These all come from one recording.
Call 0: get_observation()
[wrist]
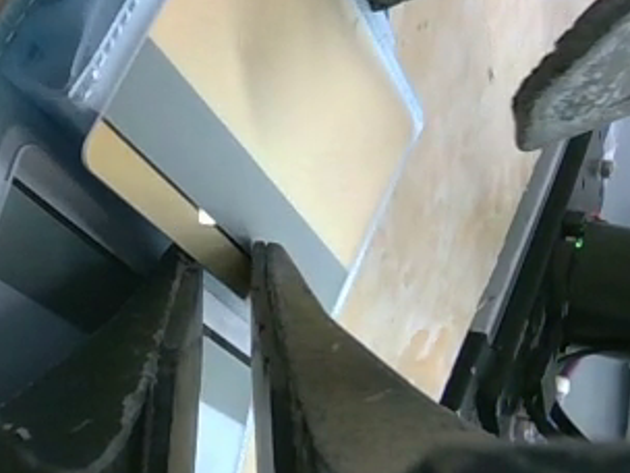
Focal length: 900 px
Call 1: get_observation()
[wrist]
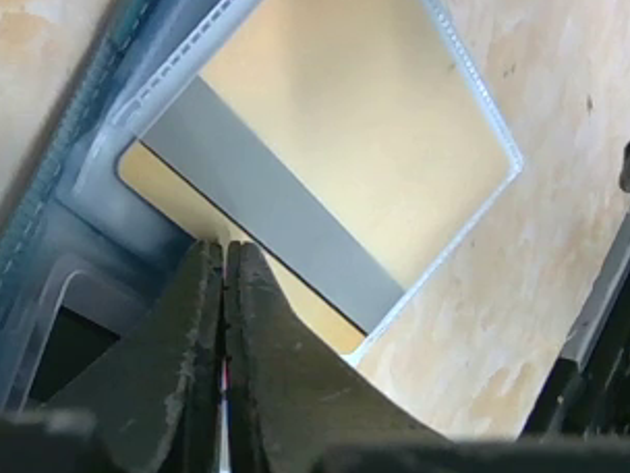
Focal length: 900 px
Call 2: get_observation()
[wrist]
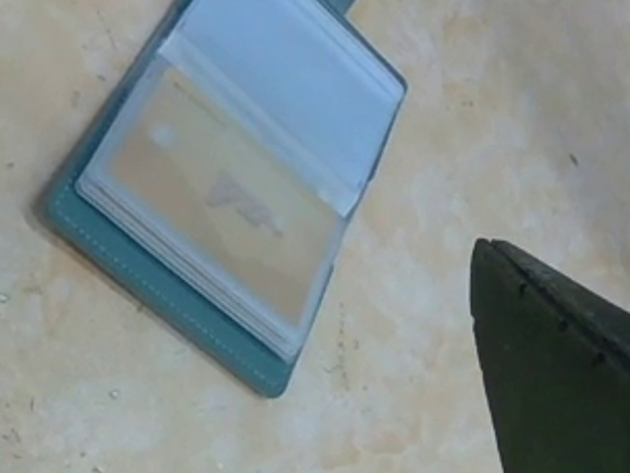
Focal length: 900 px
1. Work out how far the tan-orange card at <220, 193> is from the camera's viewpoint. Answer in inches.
about 11.9 inches
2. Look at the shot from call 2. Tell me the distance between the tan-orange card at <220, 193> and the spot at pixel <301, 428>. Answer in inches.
about 3.4 inches
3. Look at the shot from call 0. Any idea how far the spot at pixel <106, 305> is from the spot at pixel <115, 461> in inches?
about 2.9 inches
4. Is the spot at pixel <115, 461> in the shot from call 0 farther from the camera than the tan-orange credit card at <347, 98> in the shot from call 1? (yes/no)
no
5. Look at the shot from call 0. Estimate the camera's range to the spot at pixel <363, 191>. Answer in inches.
about 7.6 inches
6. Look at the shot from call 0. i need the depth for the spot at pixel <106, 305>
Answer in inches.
about 5.2 inches
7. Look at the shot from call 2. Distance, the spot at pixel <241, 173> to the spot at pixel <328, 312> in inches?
about 2.5 inches
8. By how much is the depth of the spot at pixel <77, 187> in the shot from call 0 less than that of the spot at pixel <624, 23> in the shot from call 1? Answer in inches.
8.3 inches
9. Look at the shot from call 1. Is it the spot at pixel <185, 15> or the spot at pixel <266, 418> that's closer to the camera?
the spot at pixel <266, 418>
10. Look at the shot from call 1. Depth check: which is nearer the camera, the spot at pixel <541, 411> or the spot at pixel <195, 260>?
the spot at pixel <195, 260>
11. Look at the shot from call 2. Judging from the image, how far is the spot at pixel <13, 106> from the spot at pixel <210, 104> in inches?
about 2.8 inches
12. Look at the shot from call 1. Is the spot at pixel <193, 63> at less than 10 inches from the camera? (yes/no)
yes
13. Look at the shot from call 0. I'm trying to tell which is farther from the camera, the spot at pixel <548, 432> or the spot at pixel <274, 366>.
the spot at pixel <548, 432>
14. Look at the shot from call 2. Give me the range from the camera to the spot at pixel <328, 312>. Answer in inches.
about 13.3 inches
